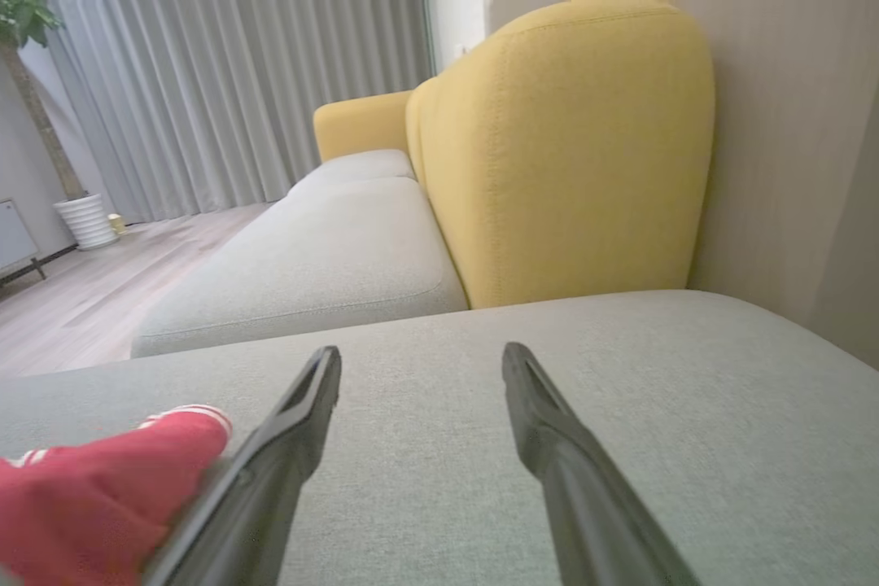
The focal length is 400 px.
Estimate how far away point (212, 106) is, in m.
3.306
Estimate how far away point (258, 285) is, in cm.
67.7
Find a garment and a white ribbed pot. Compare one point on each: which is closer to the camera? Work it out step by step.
Garment: pixel (106, 483), depth ≈ 20.6 cm
White ribbed pot: pixel (84, 214), depth ≈ 287.9 cm
Depths: 20.6 < 287.9
Answer: garment
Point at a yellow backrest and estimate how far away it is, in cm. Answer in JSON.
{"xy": [561, 120], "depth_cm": 46.2}
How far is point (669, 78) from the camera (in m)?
0.446
